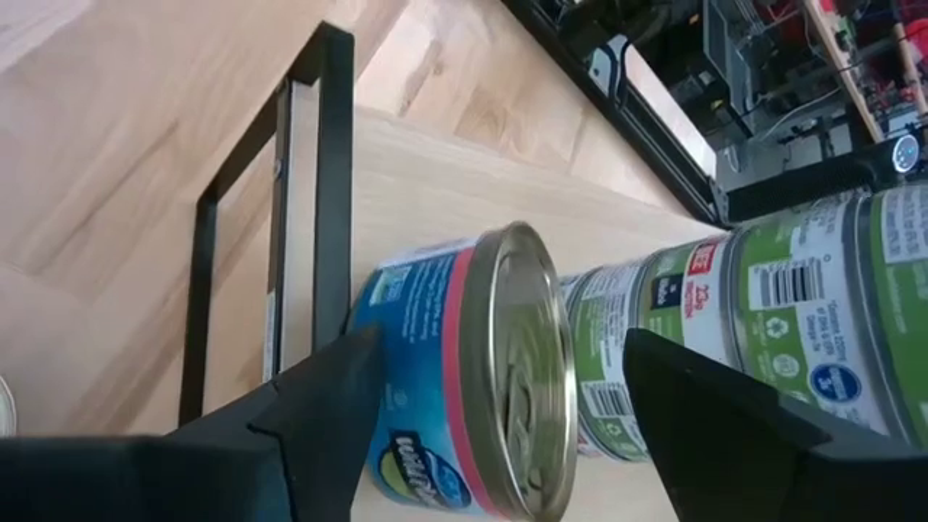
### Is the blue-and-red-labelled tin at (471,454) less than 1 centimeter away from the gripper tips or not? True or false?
False.

